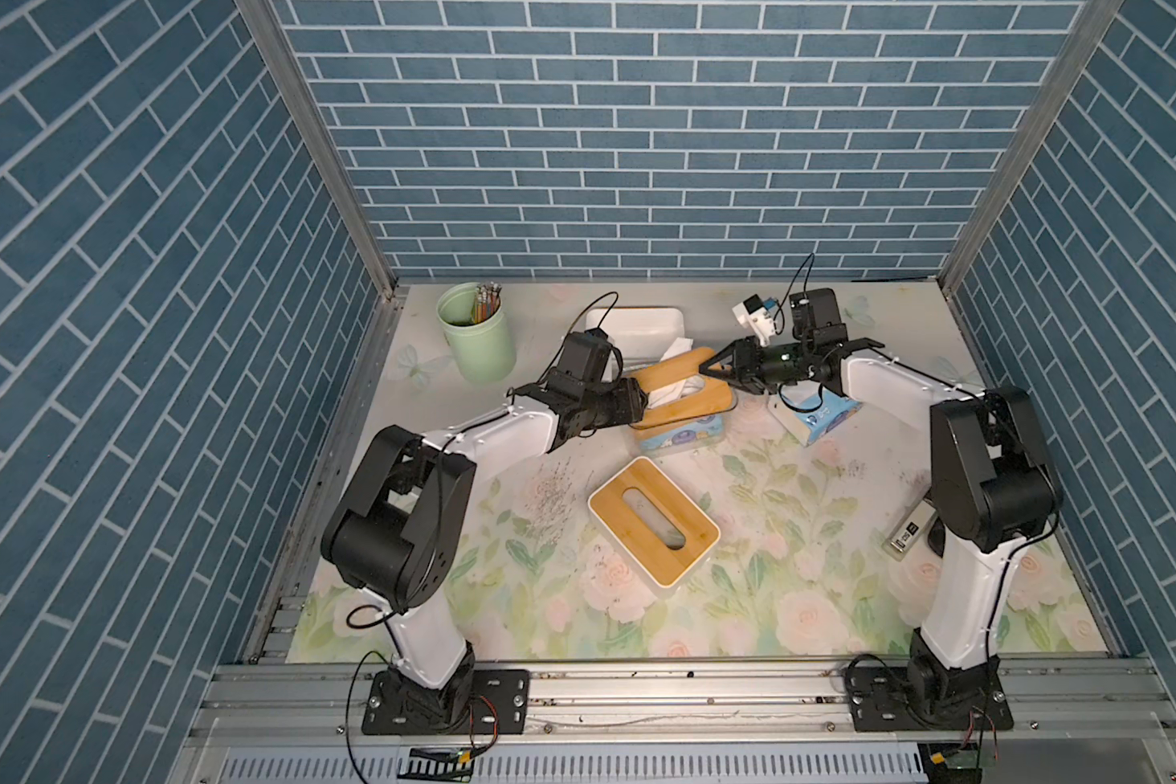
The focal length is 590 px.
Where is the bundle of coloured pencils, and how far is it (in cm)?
(487, 296), 95.8 cm
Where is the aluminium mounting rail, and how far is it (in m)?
(240, 707), 0.760 m
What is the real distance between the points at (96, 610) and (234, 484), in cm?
21.7
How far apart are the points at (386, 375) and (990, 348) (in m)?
1.145
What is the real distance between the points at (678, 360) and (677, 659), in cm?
43.0
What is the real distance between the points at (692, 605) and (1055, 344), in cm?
71.1
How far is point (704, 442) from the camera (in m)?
0.984
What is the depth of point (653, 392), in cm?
94.6
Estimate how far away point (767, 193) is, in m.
1.101
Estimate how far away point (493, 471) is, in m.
0.584
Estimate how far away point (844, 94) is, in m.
0.957
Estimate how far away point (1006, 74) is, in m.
0.935
